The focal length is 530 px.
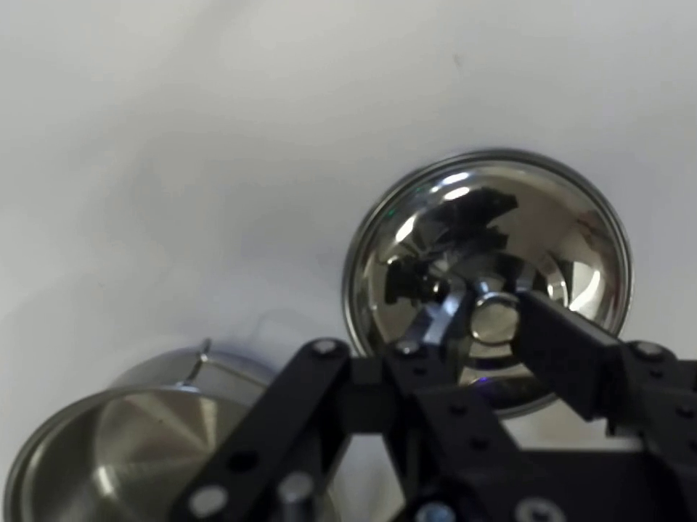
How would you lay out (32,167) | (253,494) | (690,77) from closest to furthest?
(253,494) < (690,77) < (32,167)

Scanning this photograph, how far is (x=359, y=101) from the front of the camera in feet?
0.544

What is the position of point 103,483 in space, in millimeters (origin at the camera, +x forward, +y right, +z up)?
(200, -87, -80)

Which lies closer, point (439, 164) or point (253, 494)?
point (253, 494)

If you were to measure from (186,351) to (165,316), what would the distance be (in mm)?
15

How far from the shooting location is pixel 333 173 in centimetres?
17.3

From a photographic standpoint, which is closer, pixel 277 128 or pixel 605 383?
pixel 605 383

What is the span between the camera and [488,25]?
0.512ft

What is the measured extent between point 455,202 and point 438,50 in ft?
0.152

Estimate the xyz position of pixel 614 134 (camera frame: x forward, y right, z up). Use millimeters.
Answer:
(161, 84, 40)

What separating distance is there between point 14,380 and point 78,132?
9.6 centimetres

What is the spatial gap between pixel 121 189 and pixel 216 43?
0.057m

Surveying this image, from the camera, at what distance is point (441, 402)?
9.9cm

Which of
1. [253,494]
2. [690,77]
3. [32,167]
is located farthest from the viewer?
[32,167]

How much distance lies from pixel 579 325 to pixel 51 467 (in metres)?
0.169

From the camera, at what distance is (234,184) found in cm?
17.7

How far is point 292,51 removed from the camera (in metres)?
0.164

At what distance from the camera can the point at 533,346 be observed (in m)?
0.144

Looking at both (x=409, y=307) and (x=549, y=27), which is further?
(x=409, y=307)

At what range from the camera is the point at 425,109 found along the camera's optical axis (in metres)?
0.165

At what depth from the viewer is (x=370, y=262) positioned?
0.177m

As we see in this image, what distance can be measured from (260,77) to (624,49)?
4.36 inches

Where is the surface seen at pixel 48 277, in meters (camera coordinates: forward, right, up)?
(0.193, -0.103, -0.006)
